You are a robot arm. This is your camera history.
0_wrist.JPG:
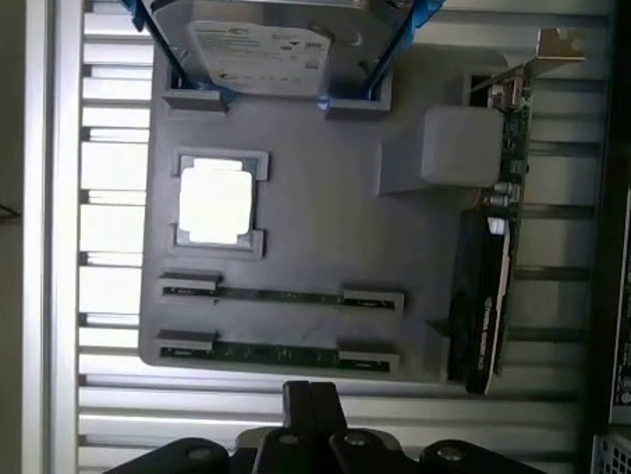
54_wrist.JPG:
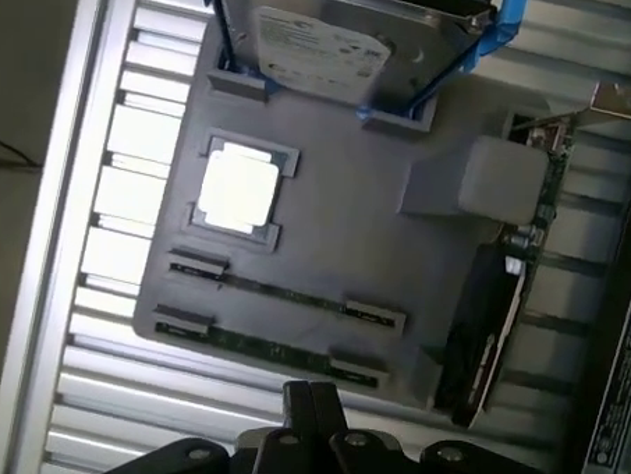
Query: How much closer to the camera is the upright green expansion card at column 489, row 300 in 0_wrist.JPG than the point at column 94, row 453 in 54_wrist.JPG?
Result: 7.1 cm
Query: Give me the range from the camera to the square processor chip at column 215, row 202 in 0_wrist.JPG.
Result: 32.1 cm
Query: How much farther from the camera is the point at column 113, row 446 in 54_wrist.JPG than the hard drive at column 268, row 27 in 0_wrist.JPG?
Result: 13.2 cm
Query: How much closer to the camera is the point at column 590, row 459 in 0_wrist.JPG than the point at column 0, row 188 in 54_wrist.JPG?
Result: 77.0 cm
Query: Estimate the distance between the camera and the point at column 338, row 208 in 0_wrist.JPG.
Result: 33.9 cm
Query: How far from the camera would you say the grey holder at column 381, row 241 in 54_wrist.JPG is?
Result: 34.2 cm
